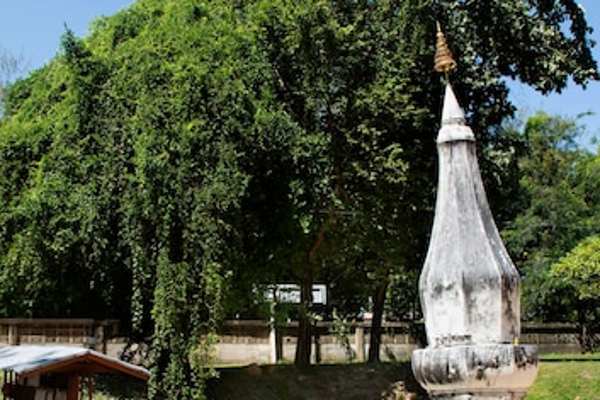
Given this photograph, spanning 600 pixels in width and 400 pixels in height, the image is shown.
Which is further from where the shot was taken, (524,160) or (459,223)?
(524,160)

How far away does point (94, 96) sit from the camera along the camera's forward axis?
17376 mm

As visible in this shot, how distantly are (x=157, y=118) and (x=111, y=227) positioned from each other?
244 cm

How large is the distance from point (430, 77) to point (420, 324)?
8.58m

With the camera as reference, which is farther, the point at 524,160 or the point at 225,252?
the point at 524,160

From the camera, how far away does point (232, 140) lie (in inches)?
659

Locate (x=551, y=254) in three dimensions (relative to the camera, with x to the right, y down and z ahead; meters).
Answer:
(9.50, 2.08, 30.99)

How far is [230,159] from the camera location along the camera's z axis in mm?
16364

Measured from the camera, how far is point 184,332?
639 inches

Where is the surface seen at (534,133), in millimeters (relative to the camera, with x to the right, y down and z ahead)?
(11796, -3307, 41643)

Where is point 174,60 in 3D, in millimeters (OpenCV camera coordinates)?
(-2663, -2935, 17226)

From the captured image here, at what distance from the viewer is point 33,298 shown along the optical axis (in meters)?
20.1

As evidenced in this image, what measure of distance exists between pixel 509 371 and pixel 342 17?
35.1ft

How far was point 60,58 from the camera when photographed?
19100 mm

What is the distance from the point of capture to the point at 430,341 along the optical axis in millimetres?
12328

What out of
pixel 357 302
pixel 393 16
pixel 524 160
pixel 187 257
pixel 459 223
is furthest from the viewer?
pixel 524 160

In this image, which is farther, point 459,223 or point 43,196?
point 43,196

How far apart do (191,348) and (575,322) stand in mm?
16377

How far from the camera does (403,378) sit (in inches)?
813

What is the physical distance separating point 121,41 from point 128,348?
280 inches

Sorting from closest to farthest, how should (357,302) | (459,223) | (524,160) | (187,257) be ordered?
(459,223)
(187,257)
(357,302)
(524,160)

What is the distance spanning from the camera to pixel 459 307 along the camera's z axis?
11915 mm

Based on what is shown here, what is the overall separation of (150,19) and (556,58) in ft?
31.4
